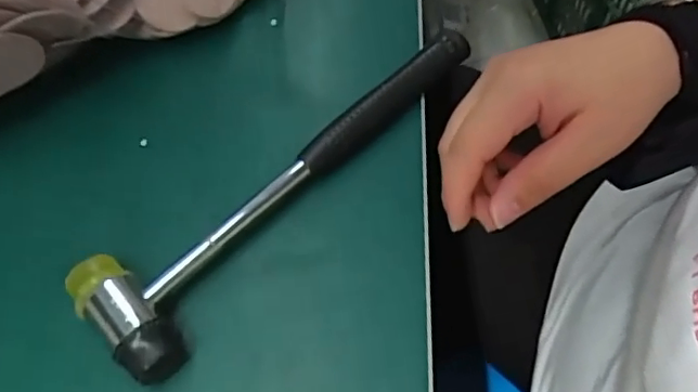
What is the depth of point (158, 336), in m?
0.34
